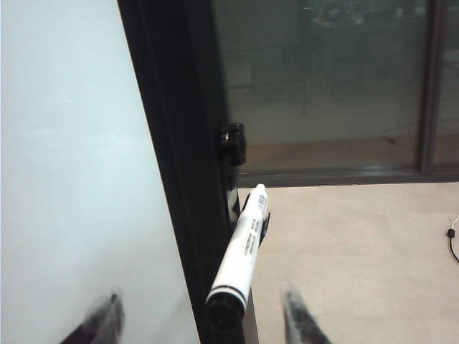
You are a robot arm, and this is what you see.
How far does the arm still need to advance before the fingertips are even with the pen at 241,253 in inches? 1.8
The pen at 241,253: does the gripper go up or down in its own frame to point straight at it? down
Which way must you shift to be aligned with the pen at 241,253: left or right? right
